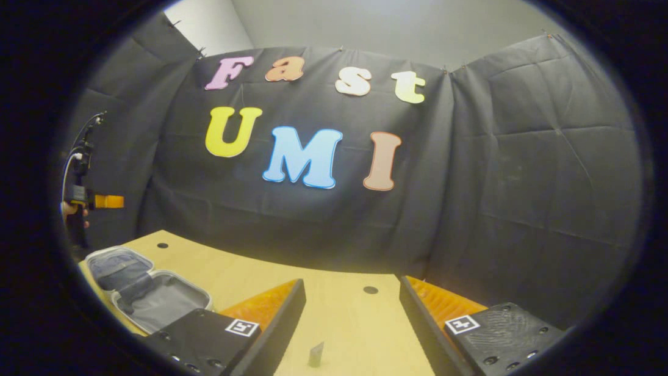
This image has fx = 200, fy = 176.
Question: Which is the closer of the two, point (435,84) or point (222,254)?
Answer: Point (222,254)

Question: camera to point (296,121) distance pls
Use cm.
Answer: 86.5 centimetres

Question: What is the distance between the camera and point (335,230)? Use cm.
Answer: 84.4 centimetres

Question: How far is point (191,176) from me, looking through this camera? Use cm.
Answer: 83.0 centimetres

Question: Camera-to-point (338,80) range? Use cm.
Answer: 88.5 centimetres

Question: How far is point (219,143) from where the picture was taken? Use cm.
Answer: 85.0 centimetres

